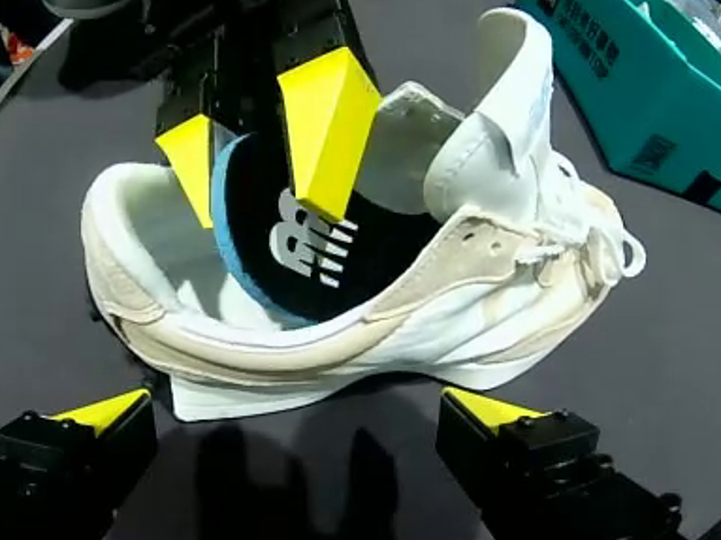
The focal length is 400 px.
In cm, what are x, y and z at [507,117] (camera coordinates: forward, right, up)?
(8.9, 3.7, 3.7)

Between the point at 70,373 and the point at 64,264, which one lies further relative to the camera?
the point at 64,264

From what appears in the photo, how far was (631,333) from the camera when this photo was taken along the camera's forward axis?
0.241 m

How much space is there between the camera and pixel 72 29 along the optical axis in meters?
0.334

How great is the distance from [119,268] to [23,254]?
0.185m

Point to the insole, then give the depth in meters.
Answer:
(288,247), 0.112 meters

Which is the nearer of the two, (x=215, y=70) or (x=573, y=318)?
(x=215, y=70)

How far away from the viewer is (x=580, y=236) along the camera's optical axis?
14.4cm

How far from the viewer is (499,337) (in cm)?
16.1

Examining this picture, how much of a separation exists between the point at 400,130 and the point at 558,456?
0.385 ft

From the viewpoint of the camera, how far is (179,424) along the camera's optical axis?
17.1 centimetres

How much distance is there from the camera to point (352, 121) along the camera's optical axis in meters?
0.096

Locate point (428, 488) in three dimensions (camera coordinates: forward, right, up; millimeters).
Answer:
(177, 37, -108)

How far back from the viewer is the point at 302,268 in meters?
0.115

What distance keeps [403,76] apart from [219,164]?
28.7cm

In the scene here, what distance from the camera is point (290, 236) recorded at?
0.371 feet

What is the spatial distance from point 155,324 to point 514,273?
12.0 cm
